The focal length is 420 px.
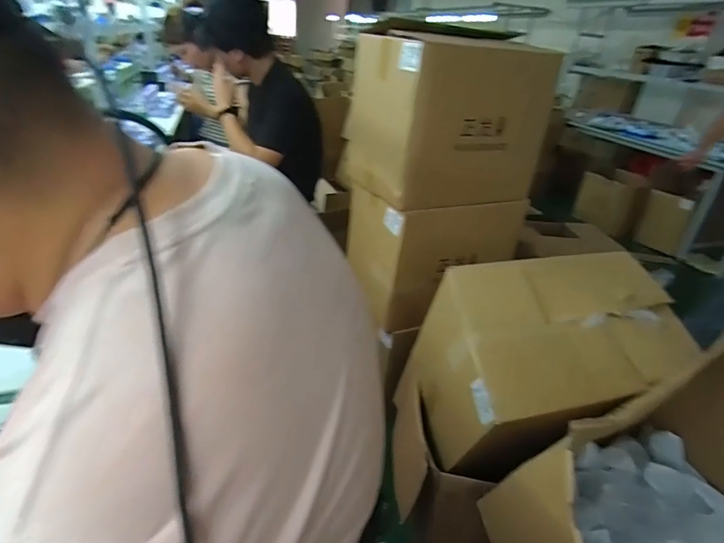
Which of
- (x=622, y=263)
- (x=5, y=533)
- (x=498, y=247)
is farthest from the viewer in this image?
(x=498, y=247)

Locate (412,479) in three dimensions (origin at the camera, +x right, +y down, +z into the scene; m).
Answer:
(0.124, 0.512, 1.040)

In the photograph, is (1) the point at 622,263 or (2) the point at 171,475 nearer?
(2) the point at 171,475

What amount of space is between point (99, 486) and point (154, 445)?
2.8 centimetres

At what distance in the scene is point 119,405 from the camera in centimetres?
21.7

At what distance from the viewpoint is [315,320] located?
0.310 metres

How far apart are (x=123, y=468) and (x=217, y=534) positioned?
2.49 inches

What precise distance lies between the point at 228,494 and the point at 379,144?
1.134 metres

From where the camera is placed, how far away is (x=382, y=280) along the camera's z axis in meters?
1.323

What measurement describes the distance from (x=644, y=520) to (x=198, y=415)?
0.810m

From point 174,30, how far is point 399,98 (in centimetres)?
140.5

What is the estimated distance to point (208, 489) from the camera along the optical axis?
0.227m

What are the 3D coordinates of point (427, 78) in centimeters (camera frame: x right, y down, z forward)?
(15.8, -46.7, 102.5)

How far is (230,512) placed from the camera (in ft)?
0.770

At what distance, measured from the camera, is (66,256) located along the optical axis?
0.272 metres

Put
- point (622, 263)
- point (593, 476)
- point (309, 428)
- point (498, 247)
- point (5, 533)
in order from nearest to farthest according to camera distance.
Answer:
point (5, 533), point (309, 428), point (593, 476), point (622, 263), point (498, 247)

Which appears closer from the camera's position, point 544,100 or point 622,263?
point 622,263

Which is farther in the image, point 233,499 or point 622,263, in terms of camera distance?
point 622,263

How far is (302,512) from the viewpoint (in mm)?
271

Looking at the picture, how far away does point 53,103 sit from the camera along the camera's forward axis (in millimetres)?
246

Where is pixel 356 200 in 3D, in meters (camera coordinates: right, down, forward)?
(-0.019, -0.244, 1.462)

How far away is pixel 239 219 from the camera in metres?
0.309

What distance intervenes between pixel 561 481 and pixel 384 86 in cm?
101.1
